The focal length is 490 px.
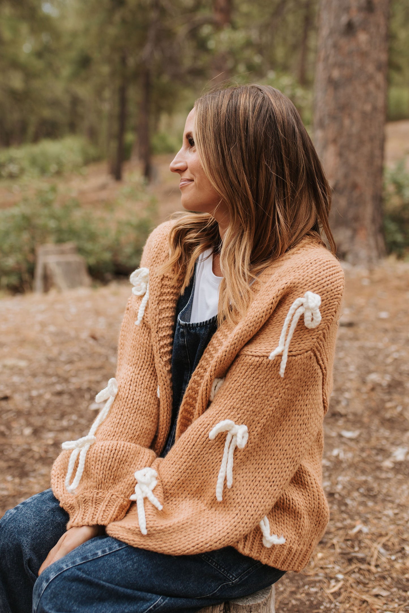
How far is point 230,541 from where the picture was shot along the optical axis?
4.25 ft

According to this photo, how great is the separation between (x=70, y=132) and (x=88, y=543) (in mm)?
30095

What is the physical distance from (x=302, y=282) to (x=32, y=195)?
20.6 feet

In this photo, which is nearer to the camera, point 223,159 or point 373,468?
point 223,159

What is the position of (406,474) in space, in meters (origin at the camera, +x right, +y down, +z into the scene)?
(1.06, 0.89, 2.61)

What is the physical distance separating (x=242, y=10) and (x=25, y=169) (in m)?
7.54

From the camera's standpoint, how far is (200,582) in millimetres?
1306

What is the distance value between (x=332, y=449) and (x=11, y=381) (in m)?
2.16

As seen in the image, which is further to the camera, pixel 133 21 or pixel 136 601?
pixel 133 21

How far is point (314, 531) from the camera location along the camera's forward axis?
57.6 inches

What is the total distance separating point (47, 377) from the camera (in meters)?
3.47

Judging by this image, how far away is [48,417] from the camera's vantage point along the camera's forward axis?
3.04 m

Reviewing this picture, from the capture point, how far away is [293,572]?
208 centimetres

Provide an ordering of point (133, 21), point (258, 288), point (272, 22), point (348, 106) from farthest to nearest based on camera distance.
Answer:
point (133, 21) > point (272, 22) > point (348, 106) > point (258, 288)

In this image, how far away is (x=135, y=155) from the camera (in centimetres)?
1938

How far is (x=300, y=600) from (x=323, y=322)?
4.03 ft

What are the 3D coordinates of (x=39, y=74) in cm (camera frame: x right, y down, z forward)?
(-489, -690, 1464)

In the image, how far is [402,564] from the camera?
2.04 m

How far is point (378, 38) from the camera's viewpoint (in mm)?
4961

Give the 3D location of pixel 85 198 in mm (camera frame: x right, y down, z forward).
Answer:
(-3252, -2932, 13438)

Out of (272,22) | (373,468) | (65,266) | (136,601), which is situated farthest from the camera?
(272,22)

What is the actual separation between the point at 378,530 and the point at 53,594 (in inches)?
62.5

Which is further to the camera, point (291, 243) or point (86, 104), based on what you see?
point (86, 104)
